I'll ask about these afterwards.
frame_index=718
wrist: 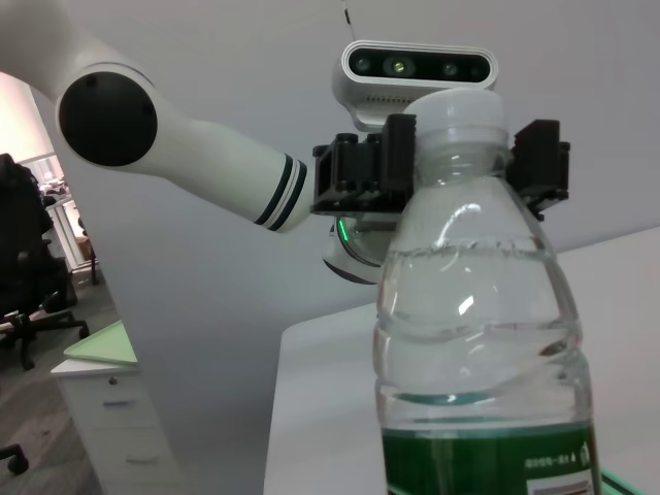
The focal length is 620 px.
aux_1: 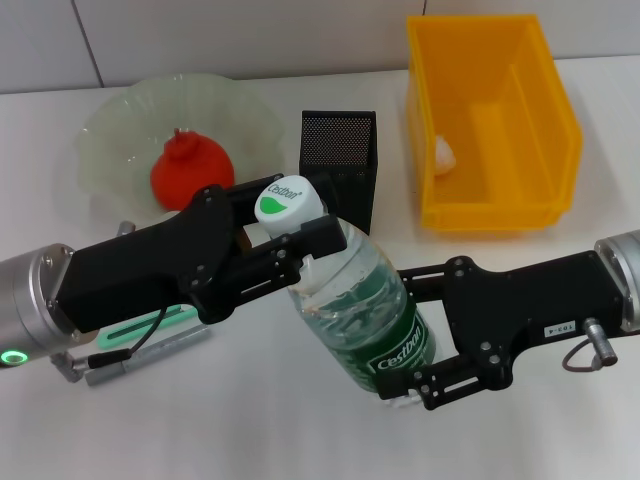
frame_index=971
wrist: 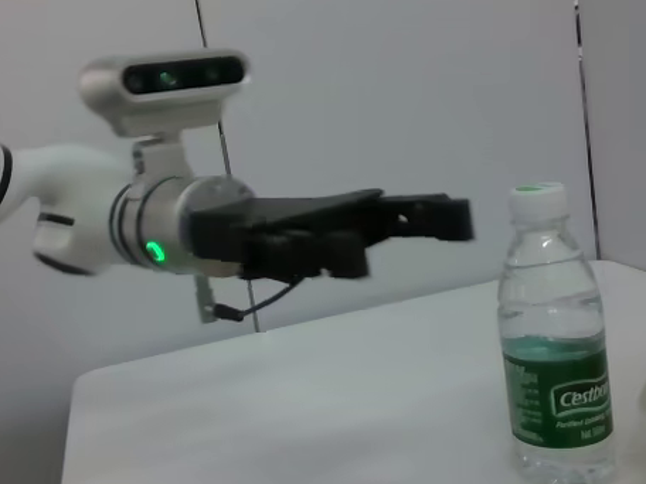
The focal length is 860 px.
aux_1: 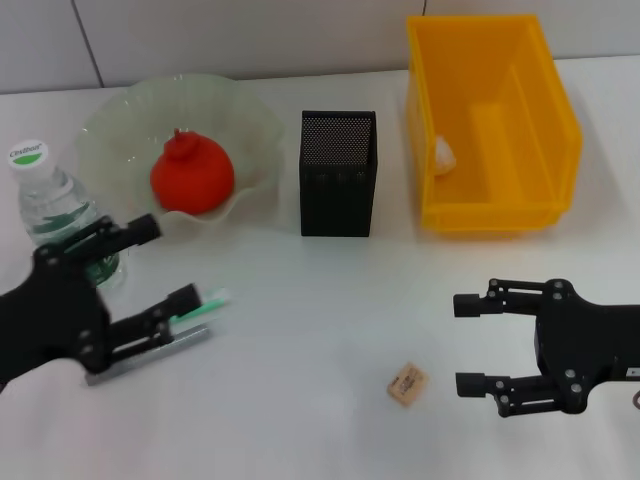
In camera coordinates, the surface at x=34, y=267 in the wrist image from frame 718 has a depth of 356.8 centimetres.
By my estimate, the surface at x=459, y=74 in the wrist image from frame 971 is 92.0 centimetres from the camera.
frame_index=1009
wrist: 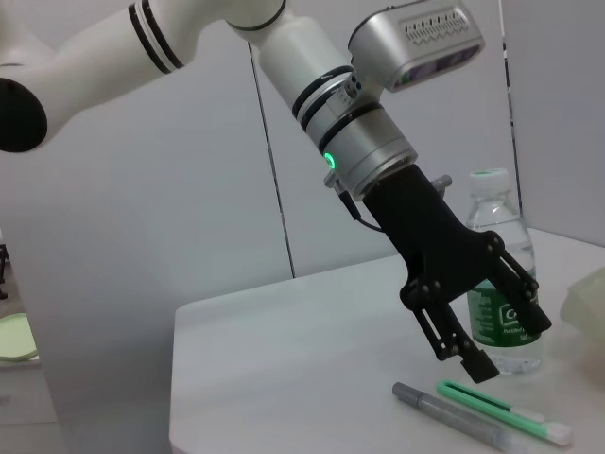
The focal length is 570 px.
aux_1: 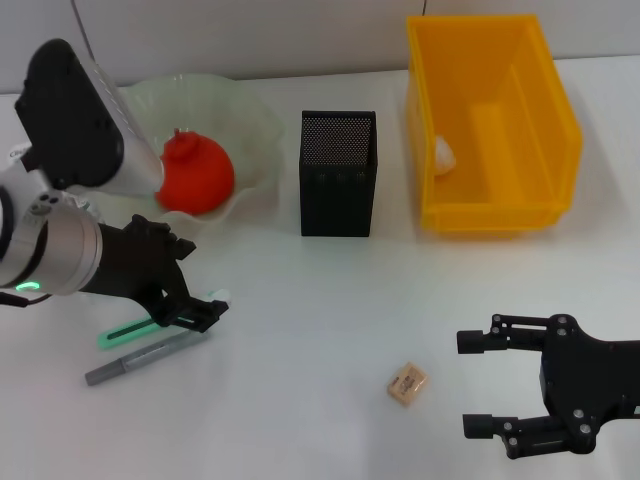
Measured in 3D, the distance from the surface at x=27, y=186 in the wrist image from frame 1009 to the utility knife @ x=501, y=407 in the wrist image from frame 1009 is 68.4 centimetres.
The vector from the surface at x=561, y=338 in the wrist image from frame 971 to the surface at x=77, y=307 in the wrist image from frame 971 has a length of 53.9 centimetres.
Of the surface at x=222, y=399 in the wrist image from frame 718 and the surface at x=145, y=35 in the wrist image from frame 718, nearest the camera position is the surface at x=145, y=35 in the wrist image from frame 718.
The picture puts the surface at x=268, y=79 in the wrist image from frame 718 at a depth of 78.5 centimetres.
